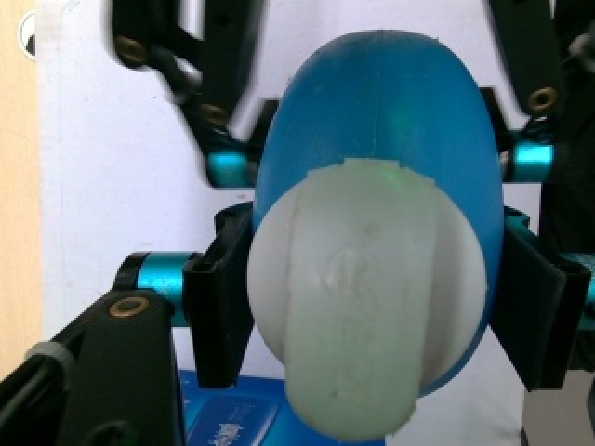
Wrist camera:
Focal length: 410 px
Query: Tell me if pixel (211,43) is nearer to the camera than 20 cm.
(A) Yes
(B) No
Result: A
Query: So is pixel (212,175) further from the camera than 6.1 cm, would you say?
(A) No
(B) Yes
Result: B
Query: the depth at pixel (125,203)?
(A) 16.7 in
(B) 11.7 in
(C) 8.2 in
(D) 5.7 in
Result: A
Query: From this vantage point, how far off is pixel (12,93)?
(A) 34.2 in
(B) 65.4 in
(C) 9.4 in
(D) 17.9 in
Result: D
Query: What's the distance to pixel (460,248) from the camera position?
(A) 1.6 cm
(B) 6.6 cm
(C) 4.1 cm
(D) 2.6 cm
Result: B
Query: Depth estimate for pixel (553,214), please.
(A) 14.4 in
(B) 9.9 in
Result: A
